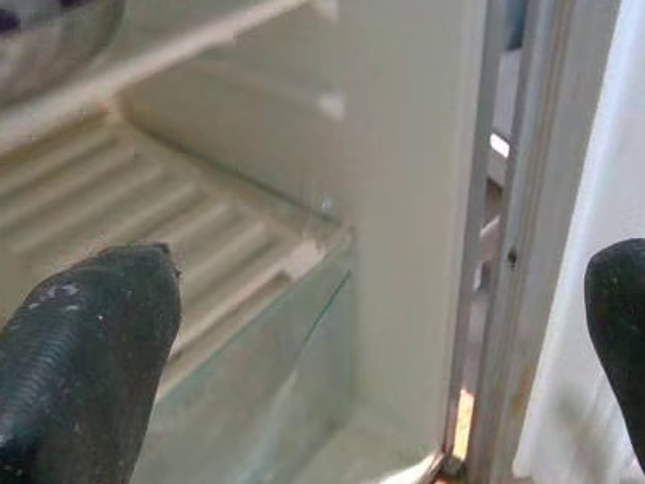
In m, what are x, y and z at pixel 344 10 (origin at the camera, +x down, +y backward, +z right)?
(-0.133, -0.371, 0.013)

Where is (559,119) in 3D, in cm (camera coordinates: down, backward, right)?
(-6.4, -33.3, 12.4)

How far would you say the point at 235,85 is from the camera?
1.544ft

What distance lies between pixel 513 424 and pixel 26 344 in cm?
49.8

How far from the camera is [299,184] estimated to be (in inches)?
19.31

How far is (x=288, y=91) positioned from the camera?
44.0 cm

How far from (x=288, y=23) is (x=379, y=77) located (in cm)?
6.9

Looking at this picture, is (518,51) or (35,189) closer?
(518,51)

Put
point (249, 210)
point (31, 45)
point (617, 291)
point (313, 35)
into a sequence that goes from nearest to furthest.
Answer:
point (617, 291), point (31, 45), point (313, 35), point (249, 210)

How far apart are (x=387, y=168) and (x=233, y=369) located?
167 millimetres

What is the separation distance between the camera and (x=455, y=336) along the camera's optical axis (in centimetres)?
48.5

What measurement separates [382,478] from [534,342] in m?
0.219

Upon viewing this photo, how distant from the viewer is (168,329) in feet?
0.318

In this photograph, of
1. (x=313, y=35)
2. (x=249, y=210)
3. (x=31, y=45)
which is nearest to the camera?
(x=31, y=45)

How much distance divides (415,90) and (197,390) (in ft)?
0.746

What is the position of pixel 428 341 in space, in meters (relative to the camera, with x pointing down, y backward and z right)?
(0.078, -0.506, 0.083)

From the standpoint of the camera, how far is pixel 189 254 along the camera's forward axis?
0.439 meters

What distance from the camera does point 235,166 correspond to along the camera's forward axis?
1.728 feet

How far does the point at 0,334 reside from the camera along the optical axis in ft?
0.226

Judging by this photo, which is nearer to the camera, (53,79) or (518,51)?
(53,79)

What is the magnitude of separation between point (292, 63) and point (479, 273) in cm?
18.7

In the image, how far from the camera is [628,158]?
1.009 ft
